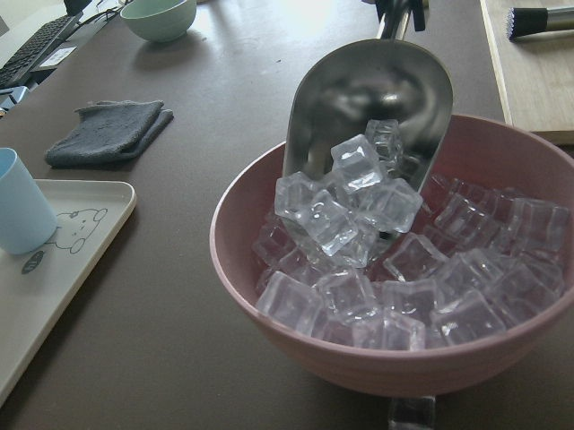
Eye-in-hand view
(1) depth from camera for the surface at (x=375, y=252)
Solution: 22.5 cm
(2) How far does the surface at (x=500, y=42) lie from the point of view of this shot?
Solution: 46.5 cm
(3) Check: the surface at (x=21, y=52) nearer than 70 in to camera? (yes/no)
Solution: yes
